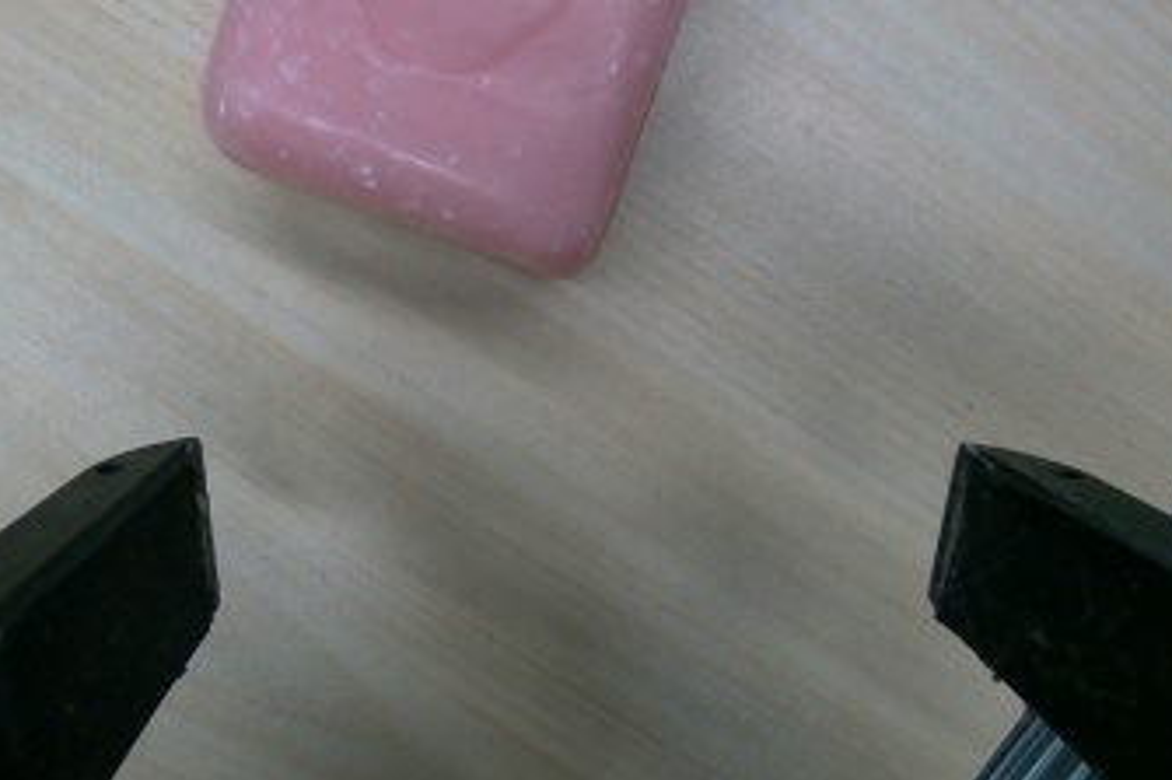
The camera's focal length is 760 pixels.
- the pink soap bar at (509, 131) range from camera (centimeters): 9.0
